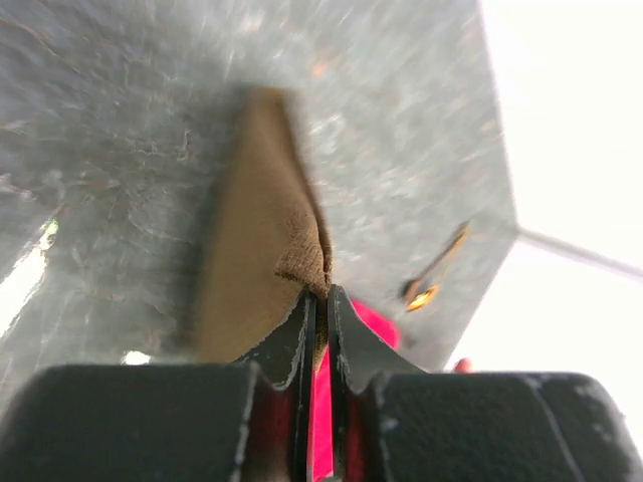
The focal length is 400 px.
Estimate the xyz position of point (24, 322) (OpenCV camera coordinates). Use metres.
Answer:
(-0.202, 0.054, 0.260)

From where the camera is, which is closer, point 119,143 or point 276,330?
point 276,330

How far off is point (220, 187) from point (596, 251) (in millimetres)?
952

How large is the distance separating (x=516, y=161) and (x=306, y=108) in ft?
1.920

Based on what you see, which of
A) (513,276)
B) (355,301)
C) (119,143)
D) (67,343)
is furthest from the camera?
(513,276)

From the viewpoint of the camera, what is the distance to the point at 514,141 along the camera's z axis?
2.428ft

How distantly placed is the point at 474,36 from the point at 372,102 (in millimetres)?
231

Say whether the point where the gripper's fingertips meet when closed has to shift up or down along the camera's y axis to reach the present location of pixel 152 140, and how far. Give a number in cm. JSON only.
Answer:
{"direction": "up", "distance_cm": 9.2}

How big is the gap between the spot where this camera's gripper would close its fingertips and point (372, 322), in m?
0.452

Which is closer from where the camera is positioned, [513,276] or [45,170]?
[45,170]

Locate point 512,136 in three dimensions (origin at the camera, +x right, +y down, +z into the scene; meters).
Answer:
(0.346, -0.199, 0.729)

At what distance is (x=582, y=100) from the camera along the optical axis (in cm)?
57.3

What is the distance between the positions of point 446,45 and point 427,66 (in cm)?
4.6

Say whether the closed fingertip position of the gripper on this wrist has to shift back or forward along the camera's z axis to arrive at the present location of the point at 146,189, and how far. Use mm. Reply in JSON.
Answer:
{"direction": "forward", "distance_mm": 139}

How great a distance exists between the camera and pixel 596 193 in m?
0.743

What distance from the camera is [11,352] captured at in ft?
0.857

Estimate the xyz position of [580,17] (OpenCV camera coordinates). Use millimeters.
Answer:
(303, -270, 467)

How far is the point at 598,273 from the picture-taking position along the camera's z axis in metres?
0.962

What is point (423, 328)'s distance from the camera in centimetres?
80.6

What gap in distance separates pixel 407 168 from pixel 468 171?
20.9cm

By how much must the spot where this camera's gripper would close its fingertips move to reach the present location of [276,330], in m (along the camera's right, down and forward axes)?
(-0.011, 0.003, -0.051)

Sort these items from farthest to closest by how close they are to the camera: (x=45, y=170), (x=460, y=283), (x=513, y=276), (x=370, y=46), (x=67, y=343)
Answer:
(x=513, y=276) → (x=460, y=283) → (x=370, y=46) → (x=67, y=343) → (x=45, y=170)

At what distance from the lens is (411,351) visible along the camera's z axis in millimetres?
802

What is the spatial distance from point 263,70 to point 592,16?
1.342ft

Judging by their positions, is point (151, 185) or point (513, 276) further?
point (513, 276)

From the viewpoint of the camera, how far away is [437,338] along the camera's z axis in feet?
2.929

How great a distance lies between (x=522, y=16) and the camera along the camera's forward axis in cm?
50.7
